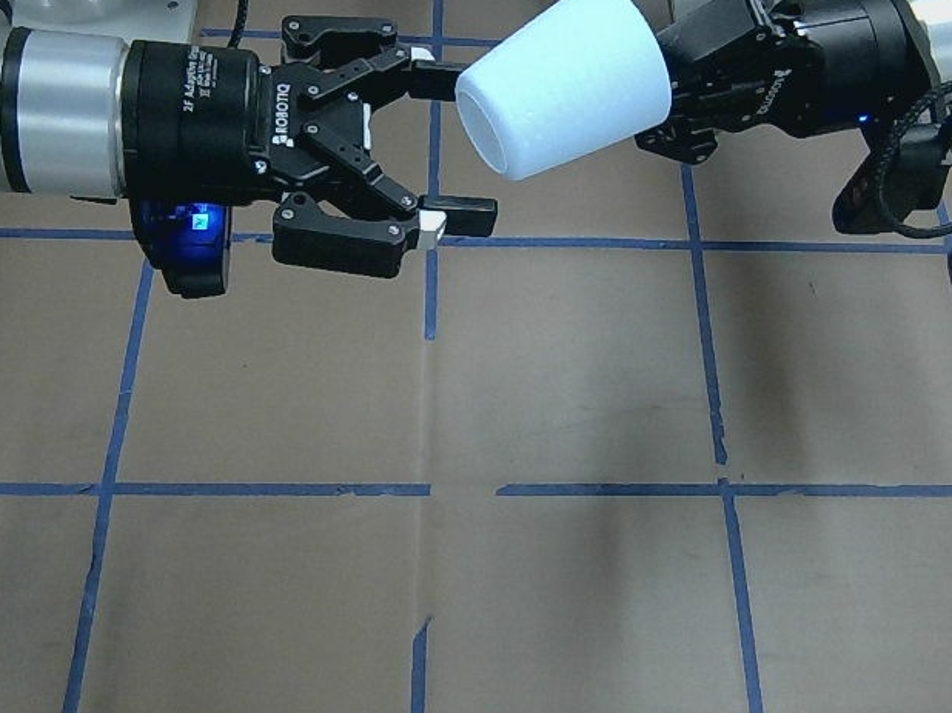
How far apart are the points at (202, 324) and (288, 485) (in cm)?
17.0
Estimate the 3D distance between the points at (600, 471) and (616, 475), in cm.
1.4
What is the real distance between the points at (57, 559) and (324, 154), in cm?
47.3
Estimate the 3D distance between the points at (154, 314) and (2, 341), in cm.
12.5
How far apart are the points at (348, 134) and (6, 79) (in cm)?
15.0
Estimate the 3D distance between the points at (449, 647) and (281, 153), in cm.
43.3
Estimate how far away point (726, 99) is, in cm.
56.8
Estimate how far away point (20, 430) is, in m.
0.861
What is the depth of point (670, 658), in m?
0.795
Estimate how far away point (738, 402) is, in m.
0.902
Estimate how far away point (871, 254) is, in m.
0.987
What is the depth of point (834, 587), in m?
0.830
